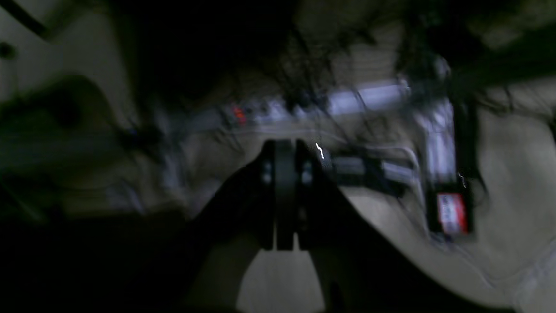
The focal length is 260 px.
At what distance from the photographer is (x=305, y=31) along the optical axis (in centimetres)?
40.6

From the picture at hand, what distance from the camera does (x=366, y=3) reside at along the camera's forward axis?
1.246 ft

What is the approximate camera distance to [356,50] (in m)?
0.391

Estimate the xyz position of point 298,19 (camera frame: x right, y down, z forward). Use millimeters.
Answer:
(32, -215, 405)

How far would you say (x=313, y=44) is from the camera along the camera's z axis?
405mm

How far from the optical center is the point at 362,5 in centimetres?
38.2

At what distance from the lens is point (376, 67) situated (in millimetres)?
384

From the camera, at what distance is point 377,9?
0.376m

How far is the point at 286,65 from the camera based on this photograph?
1.382 feet

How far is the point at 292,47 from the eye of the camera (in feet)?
1.358

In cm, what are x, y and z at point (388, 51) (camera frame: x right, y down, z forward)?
(16.2, -15.4, 37.6)
